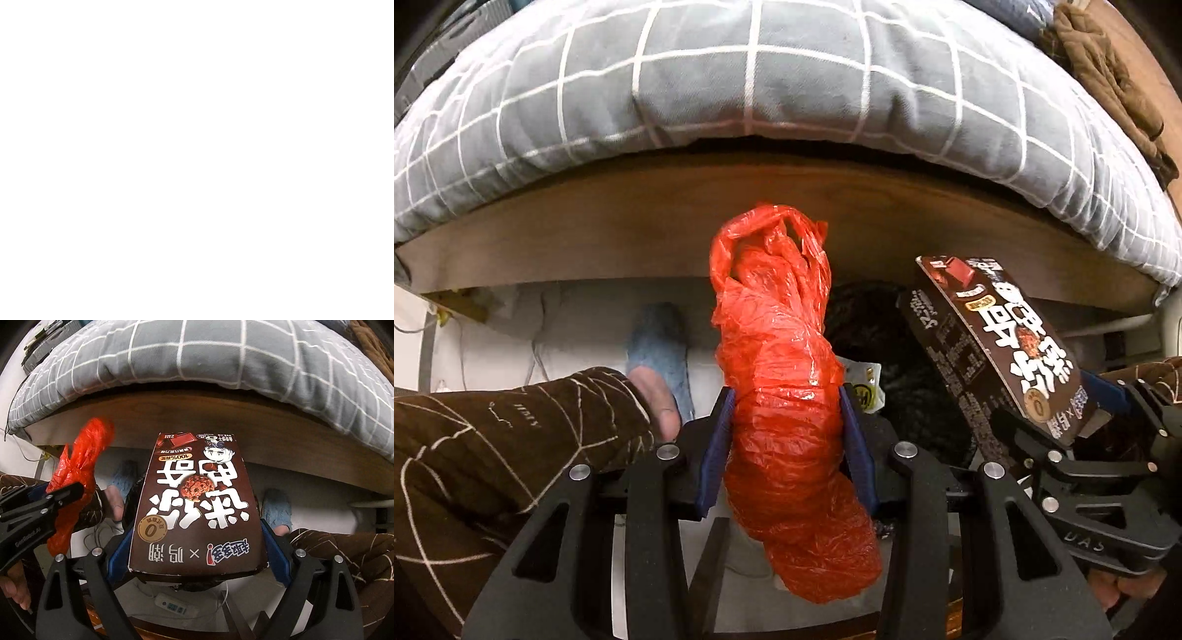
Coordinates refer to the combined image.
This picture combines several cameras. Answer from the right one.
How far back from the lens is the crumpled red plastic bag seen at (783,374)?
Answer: Approx. 4.0 inches.
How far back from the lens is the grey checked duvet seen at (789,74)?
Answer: Approx. 3.6 inches.
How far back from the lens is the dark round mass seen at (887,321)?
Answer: Approx. 14.7 inches.
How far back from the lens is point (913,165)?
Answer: Approx. 6.6 inches.
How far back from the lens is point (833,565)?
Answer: Approx. 3.5 inches.
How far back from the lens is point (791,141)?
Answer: Approx. 6.3 inches.
